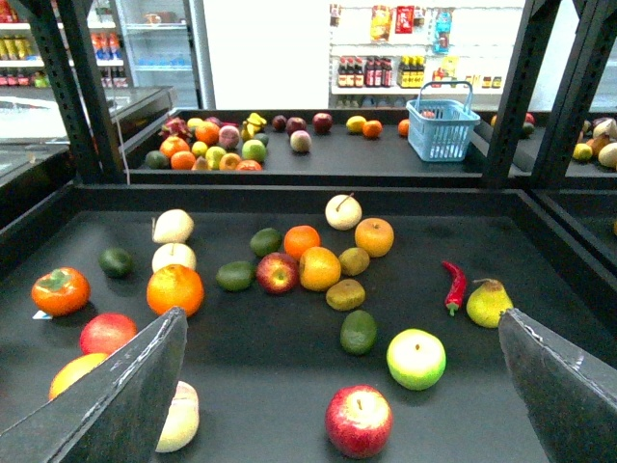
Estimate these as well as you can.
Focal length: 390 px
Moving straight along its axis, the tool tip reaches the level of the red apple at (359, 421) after 20 cm.
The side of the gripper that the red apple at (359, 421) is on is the right.
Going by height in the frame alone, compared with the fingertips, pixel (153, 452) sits lower.
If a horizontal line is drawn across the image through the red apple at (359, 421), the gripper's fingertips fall above it.
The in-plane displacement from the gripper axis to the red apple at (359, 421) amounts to 5 cm to the right and 34 cm down.
